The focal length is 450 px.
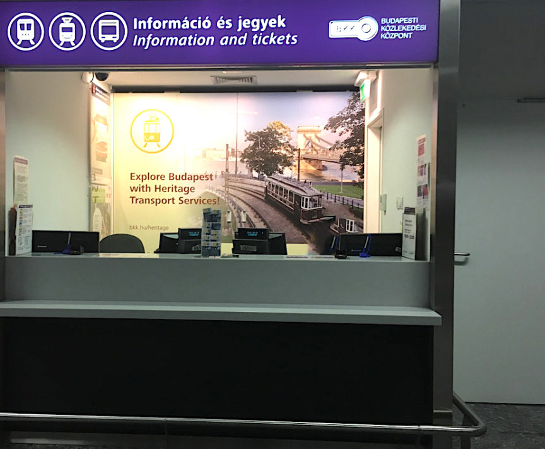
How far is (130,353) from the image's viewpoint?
2972mm

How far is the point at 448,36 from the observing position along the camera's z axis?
2854 mm

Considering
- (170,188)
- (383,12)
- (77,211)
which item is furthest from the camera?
(170,188)

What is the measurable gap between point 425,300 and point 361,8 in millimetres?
1911

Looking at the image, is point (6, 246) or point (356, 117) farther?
point (356, 117)

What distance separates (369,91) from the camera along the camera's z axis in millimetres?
5248

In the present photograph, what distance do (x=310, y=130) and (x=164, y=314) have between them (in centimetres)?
354

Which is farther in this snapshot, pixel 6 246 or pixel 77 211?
pixel 77 211

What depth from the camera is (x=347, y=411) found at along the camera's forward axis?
2.95 meters

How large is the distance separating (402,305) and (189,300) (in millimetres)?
1386

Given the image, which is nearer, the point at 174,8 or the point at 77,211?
the point at 174,8

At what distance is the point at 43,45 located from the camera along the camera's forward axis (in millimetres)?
2918

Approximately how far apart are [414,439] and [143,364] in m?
1.80

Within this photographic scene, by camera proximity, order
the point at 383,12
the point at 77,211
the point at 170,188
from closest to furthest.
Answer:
the point at 383,12 < the point at 77,211 < the point at 170,188

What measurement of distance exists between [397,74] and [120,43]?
2446mm

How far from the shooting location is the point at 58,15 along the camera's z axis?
9.52ft

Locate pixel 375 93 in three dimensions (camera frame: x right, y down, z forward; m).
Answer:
(1.14, -1.45, 5.03)

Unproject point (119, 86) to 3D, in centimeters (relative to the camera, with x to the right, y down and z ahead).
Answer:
(-197, -177, 573)

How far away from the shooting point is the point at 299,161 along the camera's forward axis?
18.6 ft

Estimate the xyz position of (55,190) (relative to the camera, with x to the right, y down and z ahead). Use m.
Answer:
(-2.10, -0.33, 4.34)

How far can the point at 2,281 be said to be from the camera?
3.01 meters

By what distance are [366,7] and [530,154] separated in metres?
1.93

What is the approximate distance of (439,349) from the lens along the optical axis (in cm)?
288
